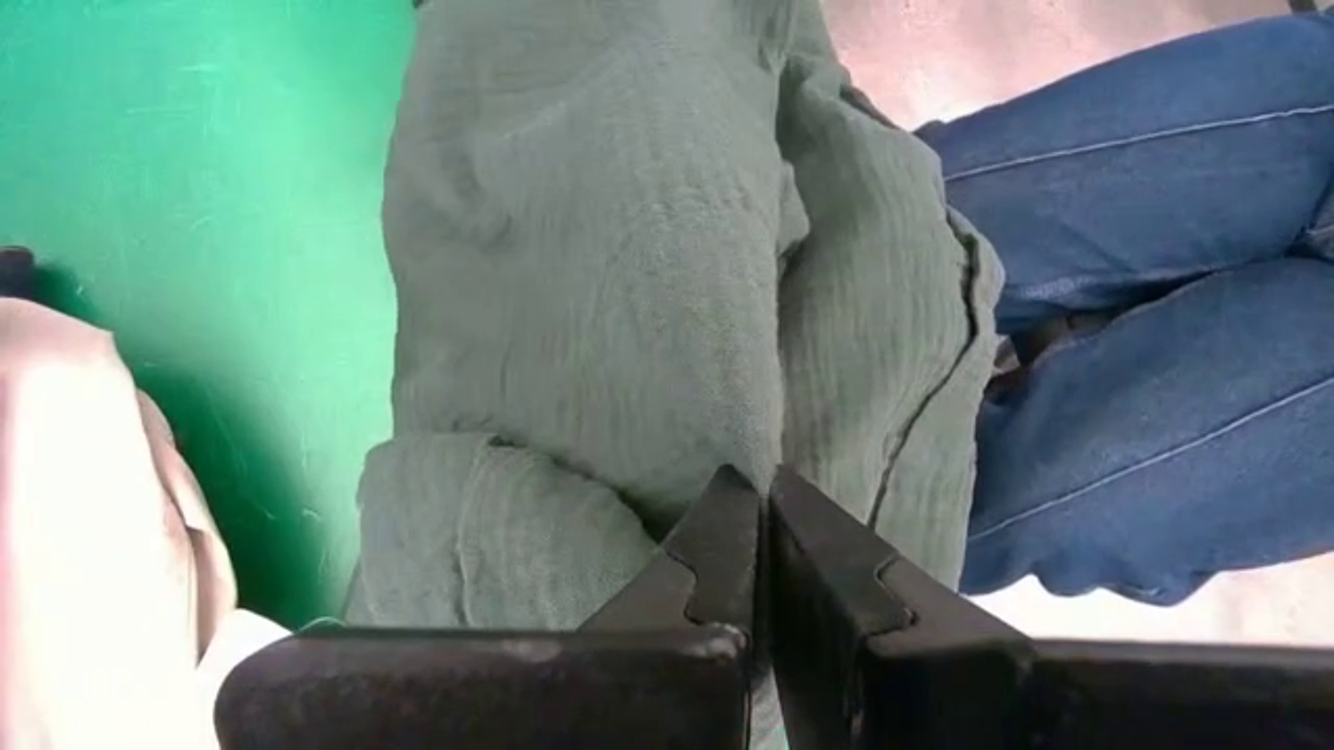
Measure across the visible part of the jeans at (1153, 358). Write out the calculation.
Actual span ≈ 40.1 cm
Edge pixels: (1124, 57), (1177, 601)
Span in pixels = √((1177 − 1124)² + (601 − 57)²) = 547 px
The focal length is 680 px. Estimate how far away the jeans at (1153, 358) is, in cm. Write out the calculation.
Depth = focal length × actual span ÷ span in pixels = 680 × 40.1 ÷ 547 = 49.9 cm
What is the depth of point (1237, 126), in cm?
49.1
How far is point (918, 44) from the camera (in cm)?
140.1
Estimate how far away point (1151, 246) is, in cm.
49.8
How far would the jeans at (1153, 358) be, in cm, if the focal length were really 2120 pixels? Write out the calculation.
Depth = focal length × actual span ÷ span in pixels = 2120 × 40.1 ÷ 547 = 155.4 cm
